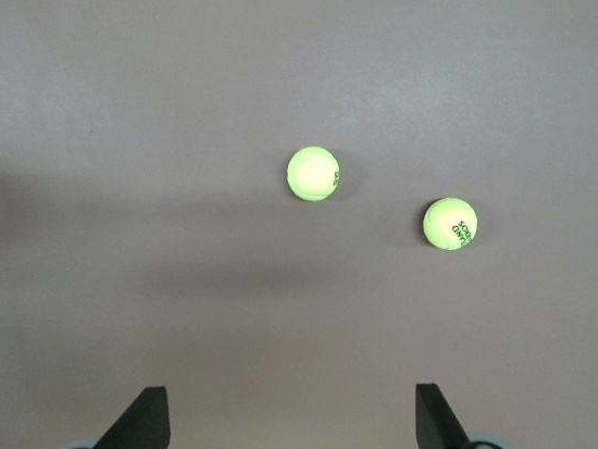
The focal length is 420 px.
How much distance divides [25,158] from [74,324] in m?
0.255

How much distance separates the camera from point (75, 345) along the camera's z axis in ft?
2.175

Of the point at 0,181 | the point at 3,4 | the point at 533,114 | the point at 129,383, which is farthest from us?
the point at 129,383

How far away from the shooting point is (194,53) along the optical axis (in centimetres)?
56.4

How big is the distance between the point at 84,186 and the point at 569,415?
79.6 centimetres

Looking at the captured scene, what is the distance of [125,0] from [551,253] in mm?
664

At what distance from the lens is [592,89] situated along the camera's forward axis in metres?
0.523

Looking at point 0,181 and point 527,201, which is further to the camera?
point 0,181

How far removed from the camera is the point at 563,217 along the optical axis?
21.88 inches

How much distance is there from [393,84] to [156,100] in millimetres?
316

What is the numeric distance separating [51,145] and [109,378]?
0.363m

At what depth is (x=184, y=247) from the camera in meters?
0.615

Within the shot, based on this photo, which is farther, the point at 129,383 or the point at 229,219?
the point at 129,383

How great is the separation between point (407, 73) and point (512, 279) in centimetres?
32.1

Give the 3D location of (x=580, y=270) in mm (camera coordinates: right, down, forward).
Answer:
(395, 64, 566)

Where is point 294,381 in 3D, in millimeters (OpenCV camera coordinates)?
(-7, 241, 639)

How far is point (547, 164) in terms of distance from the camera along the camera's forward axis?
0.545 metres

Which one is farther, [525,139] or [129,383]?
[129,383]

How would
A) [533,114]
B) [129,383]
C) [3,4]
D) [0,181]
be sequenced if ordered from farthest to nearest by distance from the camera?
[129,383] → [0,181] → [3,4] → [533,114]

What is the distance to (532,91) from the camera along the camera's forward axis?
0.531 metres

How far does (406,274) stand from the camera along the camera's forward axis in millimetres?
592

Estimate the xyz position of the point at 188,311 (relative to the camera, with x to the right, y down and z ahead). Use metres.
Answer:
(-0.164, 0.131, 0.633)

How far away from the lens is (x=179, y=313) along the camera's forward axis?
2.085 feet
